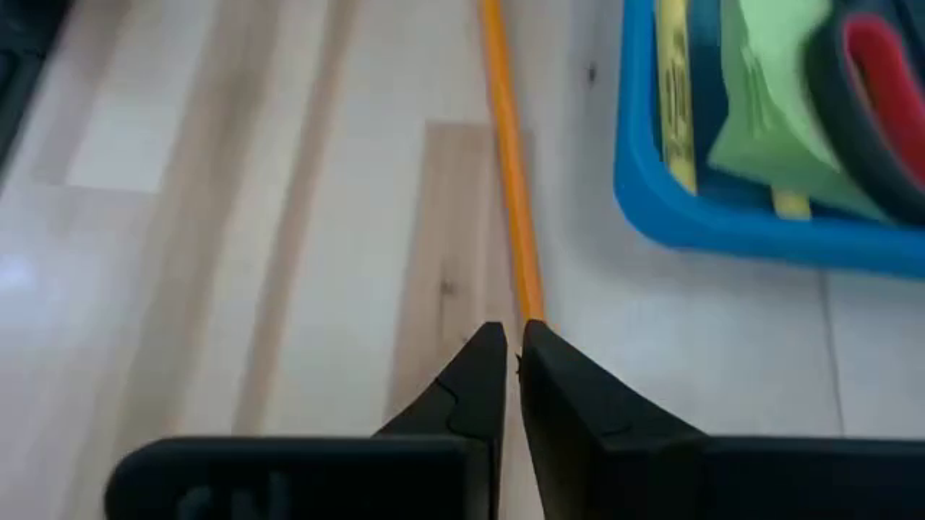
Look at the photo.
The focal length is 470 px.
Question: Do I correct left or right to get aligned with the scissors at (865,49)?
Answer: Right.

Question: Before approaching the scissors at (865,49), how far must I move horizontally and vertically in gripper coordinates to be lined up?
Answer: 107 mm to the right; 66 mm up.

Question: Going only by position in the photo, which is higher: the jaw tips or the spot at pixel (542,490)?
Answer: The jaw tips.

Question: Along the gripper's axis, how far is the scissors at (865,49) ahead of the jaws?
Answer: ~54 mm.

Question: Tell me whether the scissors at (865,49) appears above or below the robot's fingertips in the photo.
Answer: Above.

